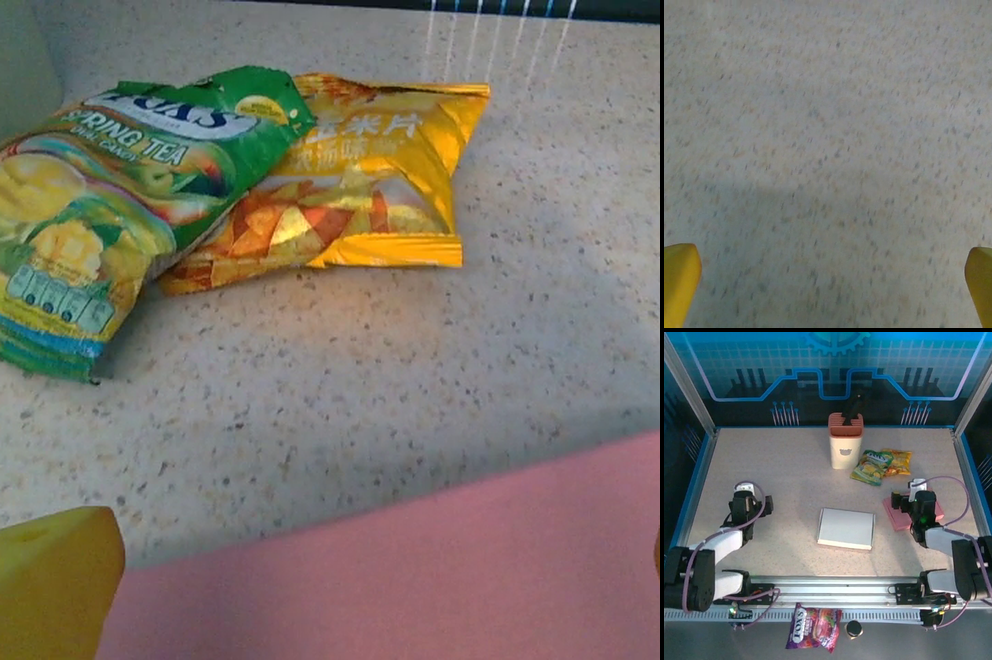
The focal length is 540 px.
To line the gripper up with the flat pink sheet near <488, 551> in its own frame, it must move 0.04m down.
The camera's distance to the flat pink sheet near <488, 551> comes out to 0.14m.
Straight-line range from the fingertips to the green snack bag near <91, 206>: 0.17m.
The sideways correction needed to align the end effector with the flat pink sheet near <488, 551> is 0.03m right.
